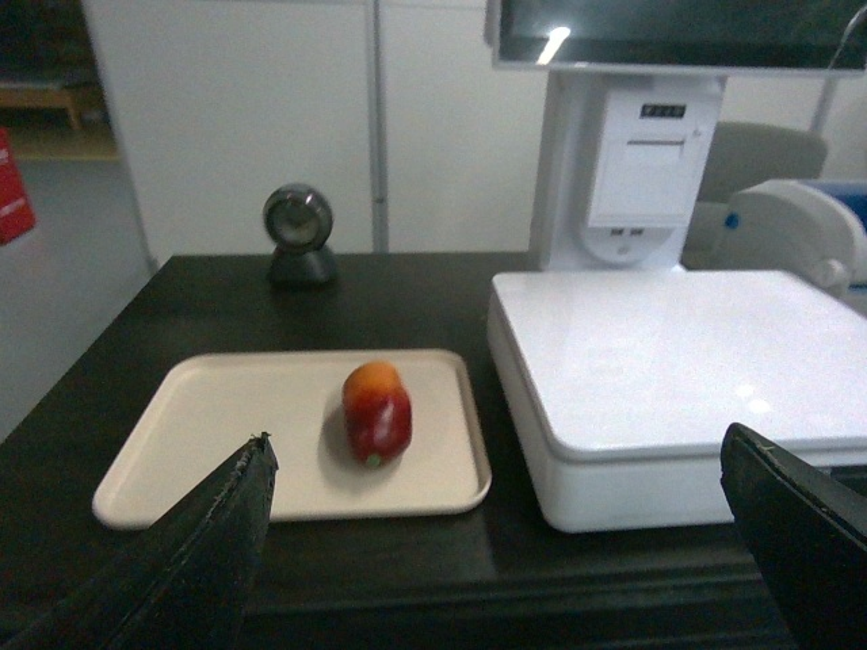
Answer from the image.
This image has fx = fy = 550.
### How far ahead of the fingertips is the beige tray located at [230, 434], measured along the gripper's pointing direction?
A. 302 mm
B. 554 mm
A. 302 mm

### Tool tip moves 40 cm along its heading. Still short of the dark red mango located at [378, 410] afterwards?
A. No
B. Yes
A. No

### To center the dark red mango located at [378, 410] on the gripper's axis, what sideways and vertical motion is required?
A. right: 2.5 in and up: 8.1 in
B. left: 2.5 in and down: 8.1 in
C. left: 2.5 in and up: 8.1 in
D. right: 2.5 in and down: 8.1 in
B. left: 2.5 in and down: 8.1 in

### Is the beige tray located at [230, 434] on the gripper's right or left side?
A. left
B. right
A. left

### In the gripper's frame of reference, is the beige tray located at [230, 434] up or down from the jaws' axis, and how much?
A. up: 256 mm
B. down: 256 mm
B. down: 256 mm

